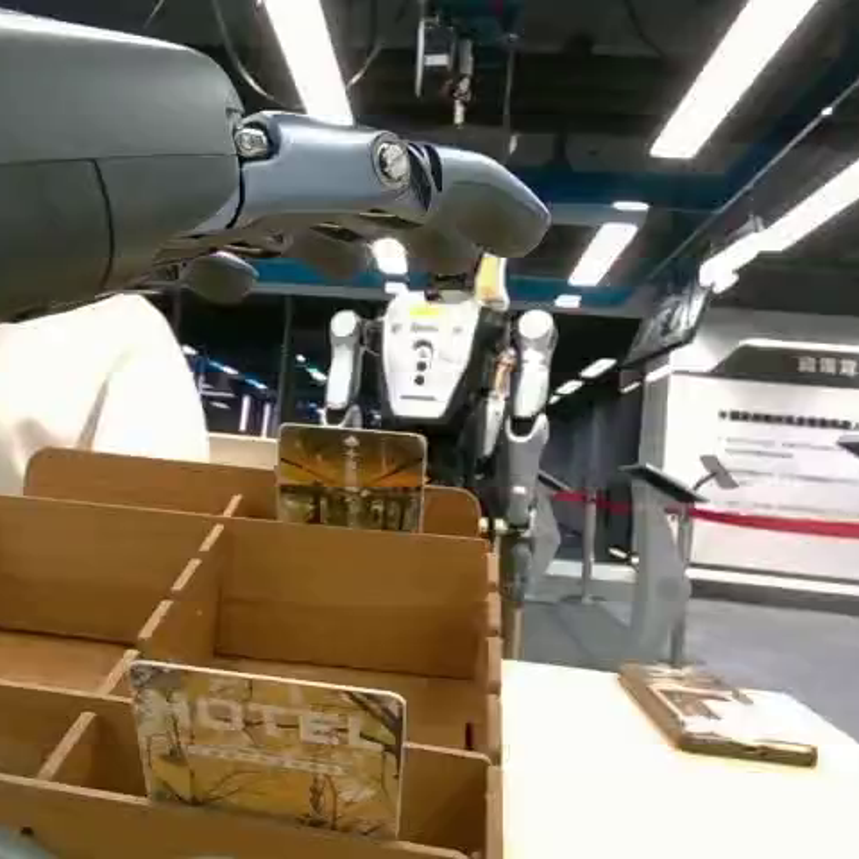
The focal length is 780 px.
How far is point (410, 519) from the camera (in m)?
0.278
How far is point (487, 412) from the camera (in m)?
2.511
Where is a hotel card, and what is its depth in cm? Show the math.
Position in the image: (269, 745)
Edges: (137, 733), (402, 767)
Span in pixels = √((402 − 137)² + (767 − 733)²) = 267 px
Physical span ≈ 5.3 cm
Depth = focal length × physical span / span in pixels = 780 × 5.3 / 267 = 15.5 cm
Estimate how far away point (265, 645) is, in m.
0.283
